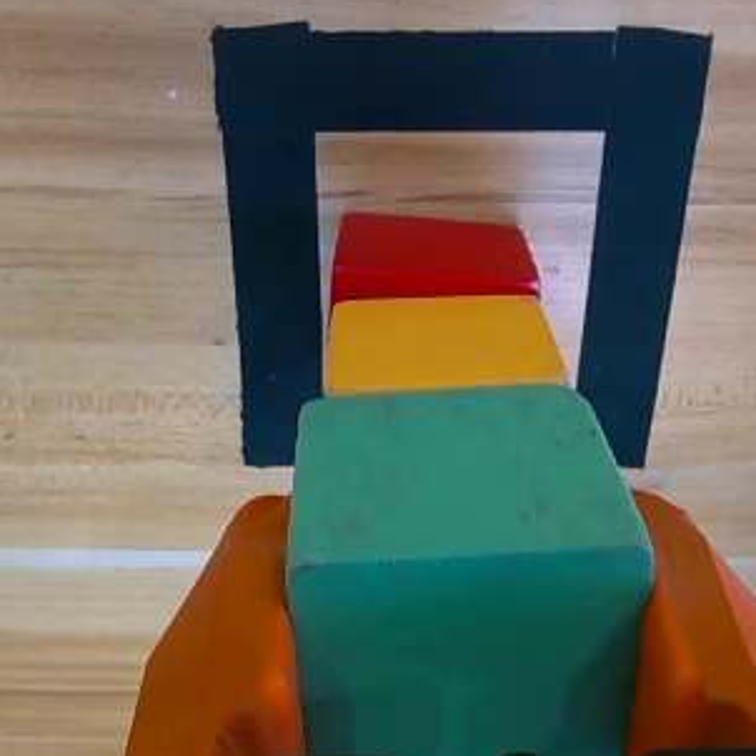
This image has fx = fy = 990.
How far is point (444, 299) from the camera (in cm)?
17.4
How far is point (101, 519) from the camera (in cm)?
26.2
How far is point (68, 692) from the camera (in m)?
0.292
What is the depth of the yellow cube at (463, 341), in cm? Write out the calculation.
Real size ≈ 3.7 cm
Opposite edges: (329, 348), (554, 337)
Apparent size = sqrt((554 - 329)^2 + (348 - 337)^2) = 225 px
Distance from the camera = focal length * real size / apparent size = 990 * 3.7 / 225 = 16.3 cm
